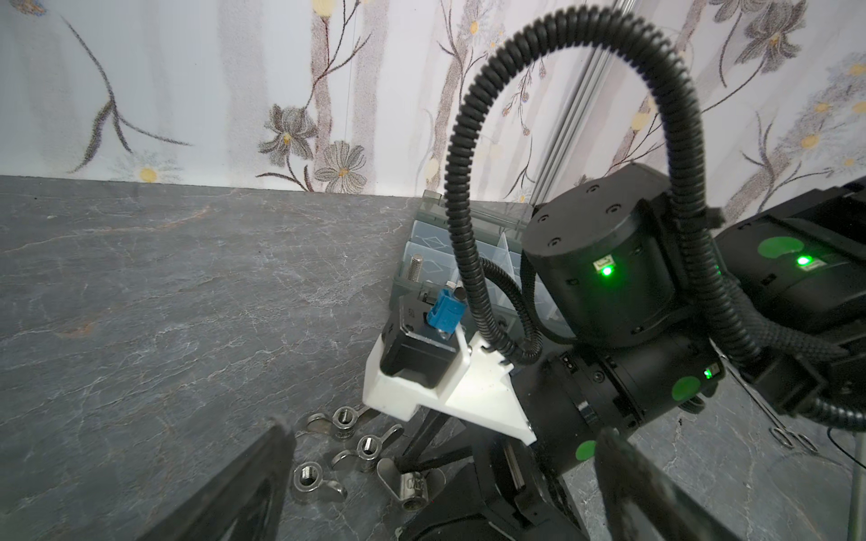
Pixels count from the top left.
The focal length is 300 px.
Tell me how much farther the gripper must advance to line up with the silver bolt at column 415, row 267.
approx. 265 mm
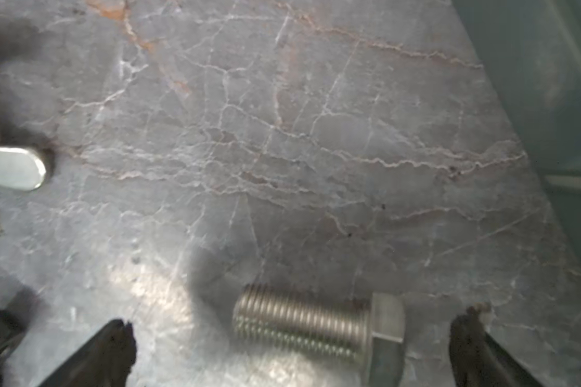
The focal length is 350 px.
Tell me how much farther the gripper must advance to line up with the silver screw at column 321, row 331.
approx. 13 mm
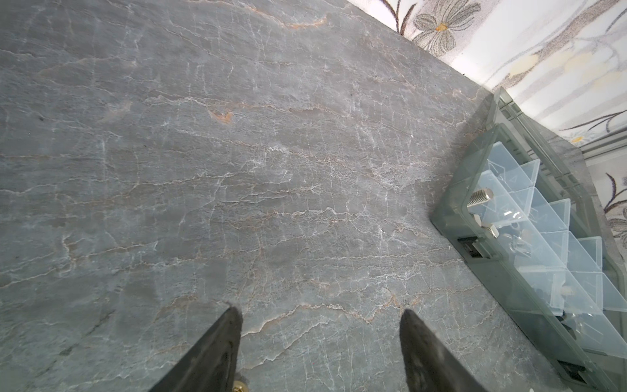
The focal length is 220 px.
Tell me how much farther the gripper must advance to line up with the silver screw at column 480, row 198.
approx. 157 mm
